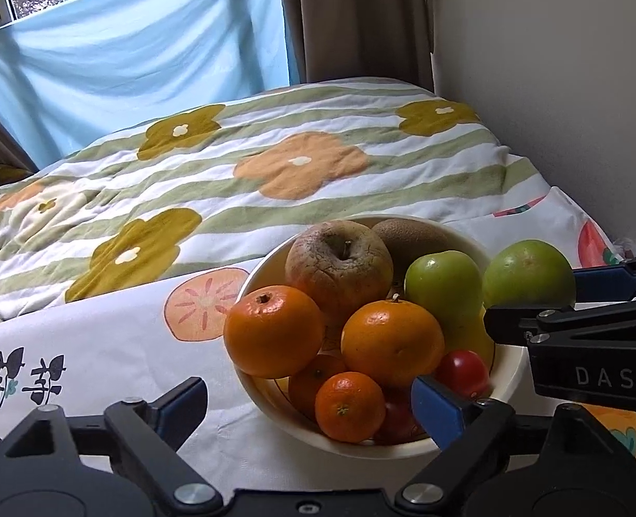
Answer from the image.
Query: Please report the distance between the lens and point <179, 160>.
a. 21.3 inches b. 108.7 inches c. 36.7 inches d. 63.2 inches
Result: c. 36.7 inches
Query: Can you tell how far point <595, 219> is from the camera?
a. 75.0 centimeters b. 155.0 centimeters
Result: a. 75.0 centimeters
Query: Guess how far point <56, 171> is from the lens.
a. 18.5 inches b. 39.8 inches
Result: b. 39.8 inches
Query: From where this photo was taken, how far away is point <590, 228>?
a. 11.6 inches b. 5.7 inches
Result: a. 11.6 inches
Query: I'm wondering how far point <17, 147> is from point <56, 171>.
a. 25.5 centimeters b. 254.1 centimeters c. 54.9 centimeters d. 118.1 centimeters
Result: c. 54.9 centimeters
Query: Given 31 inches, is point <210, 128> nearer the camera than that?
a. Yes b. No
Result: b. No
